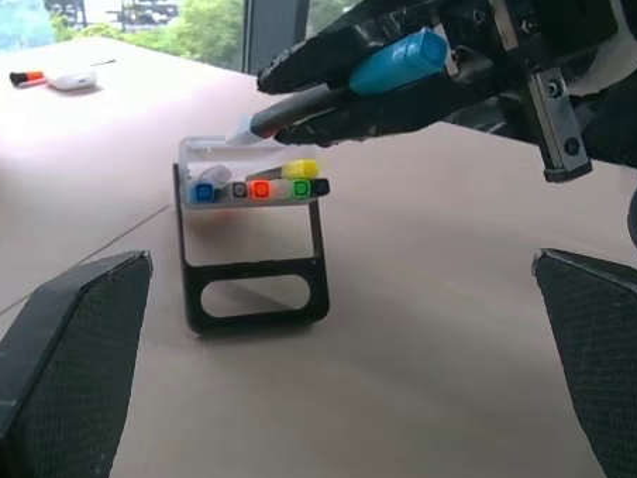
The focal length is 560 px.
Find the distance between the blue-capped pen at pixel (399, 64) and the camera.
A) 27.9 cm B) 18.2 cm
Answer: B
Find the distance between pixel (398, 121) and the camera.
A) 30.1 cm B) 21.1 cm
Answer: B
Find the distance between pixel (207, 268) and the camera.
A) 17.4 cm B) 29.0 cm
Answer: B
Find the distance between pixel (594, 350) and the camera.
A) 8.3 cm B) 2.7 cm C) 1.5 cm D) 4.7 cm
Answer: A
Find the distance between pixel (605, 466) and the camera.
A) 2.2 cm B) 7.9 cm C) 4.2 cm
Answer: B
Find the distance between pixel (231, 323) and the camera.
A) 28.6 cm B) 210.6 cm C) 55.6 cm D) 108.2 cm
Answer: A
